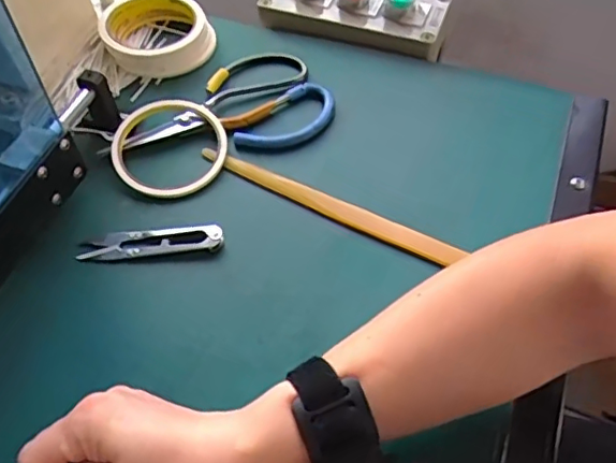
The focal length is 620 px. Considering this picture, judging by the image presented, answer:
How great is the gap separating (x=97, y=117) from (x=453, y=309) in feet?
1.137

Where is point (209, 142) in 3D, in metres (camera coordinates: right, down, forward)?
(-0.080, -0.073, 0.503)

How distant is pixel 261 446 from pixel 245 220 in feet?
0.661

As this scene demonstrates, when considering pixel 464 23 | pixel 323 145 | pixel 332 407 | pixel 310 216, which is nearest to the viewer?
pixel 332 407

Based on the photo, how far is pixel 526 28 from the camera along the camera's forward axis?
1.142m

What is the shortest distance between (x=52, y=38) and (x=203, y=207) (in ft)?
0.711

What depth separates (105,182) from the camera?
47.8 centimetres

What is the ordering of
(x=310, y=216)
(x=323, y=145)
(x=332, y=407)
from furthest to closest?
1. (x=323, y=145)
2. (x=310, y=216)
3. (x=332, y=407)

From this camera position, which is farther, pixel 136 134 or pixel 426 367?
pixel 136 134

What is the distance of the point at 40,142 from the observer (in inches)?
16.63

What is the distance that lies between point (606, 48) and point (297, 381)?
0.943m

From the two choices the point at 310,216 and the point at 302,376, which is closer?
the point at 302,376

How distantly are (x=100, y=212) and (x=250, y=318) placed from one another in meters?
0.146

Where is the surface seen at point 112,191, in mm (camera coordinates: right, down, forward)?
(-151, -31, 476)

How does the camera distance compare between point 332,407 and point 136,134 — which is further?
point 136,134

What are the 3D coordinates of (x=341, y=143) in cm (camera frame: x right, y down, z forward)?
(2.9, -7.5, 52.6)

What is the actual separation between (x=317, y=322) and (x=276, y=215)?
0.318ft

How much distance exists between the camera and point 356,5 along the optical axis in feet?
1.873

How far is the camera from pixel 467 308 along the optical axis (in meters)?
0.306

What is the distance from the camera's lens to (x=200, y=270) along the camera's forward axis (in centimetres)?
44.3

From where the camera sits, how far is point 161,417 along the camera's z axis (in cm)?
30.6

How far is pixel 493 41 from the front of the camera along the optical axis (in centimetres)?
120.4

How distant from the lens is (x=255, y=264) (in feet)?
1.467
